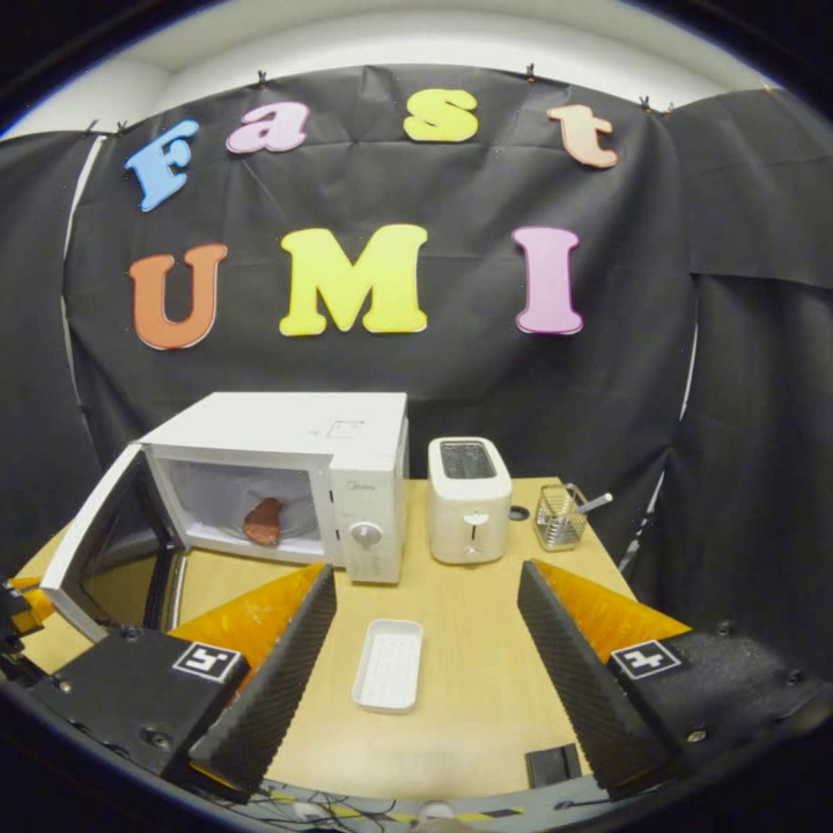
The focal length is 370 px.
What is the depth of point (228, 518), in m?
0.59
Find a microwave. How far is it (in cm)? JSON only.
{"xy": [299, 450], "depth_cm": 45.9}
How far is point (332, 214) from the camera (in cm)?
77.2
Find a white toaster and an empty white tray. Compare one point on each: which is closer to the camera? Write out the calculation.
White toaster: pixel (466, 498), depth ≈ 51.9 cm
Empty white tray: pixel (390, 663), depth ≈ 37.0 cm
Depths: 37.0 < 51.9
Closer to the camera: empty white tray
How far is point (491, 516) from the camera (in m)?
0.53
